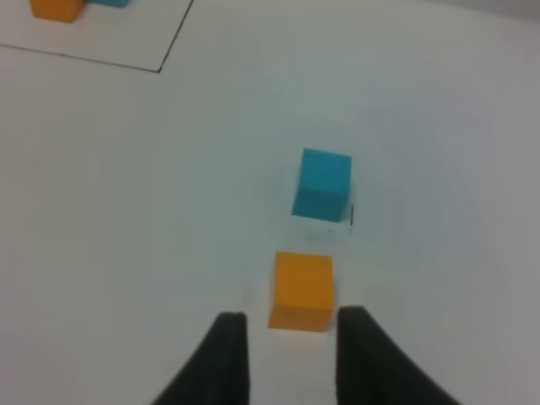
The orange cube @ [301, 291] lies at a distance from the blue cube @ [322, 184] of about 97 mm.
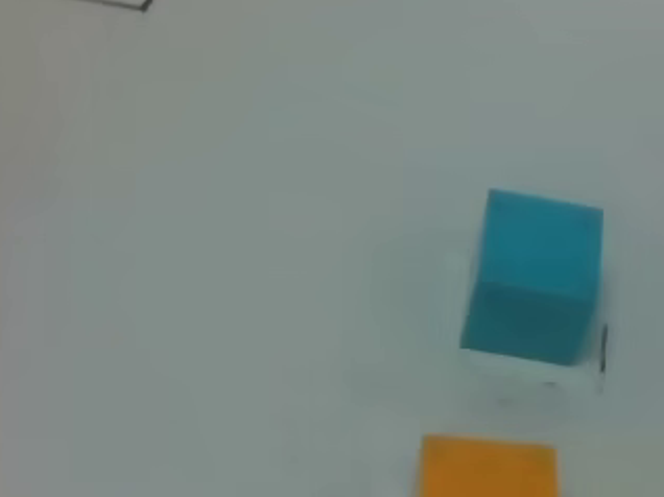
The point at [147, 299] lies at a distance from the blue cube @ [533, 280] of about 133 mm.
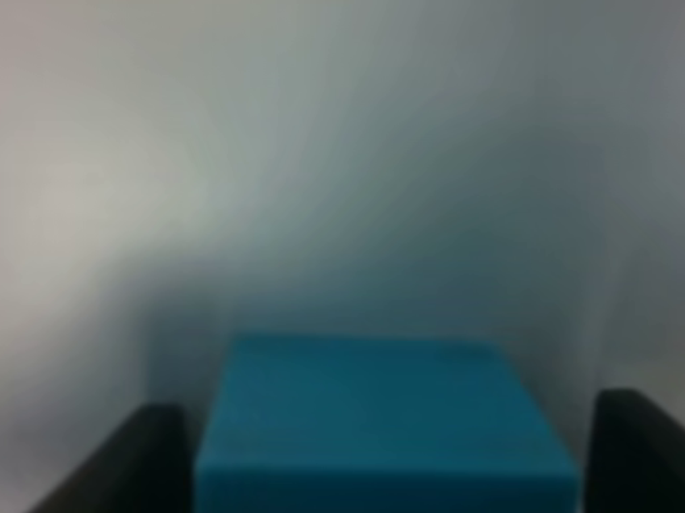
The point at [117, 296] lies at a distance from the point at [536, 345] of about 64 mm.
